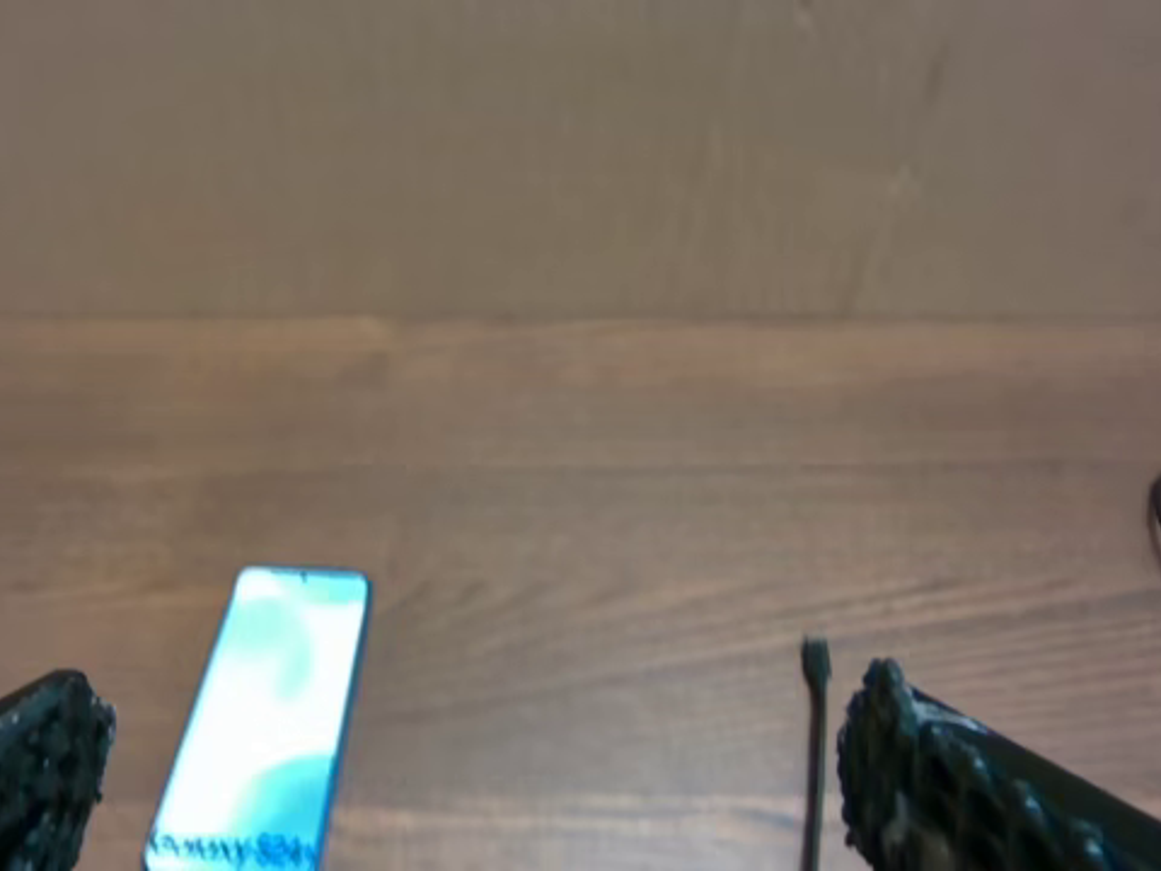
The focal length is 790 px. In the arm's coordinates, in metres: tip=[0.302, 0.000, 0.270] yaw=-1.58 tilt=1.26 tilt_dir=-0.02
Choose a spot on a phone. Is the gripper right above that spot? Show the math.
Phone: at (245, 809)
Going straight down, the gripper lands: below the picture
Gap right in the picture ~ -0.098 m
Gap up in the picture ~ 0.088 m
Picture right, in the arm's axes = (cos(yaw), sin(yaw)) = (cos(-1.58), sin(-1.58)) = (-0.009, -1.000)
Picture up, in the arm's axes = (-sin(yaw), cos(yaw)) = (1.000, -0.009)
Move = gap right * picture right + gap up * picture up = -0.098 * (-0.009, -1.000) + 0.088 * (1.000, -0.009) = (0.089, 0.097) m
Target = tip + move = (0.302, 0.000) + (0.089, 0.097) = (0.391, 0.097) m
Length of the move = sqrt(0.089**2 + 0.097**2) = 0.132 m
Lined up (within 0.02 m)? 0.132 >= 0.02, so no
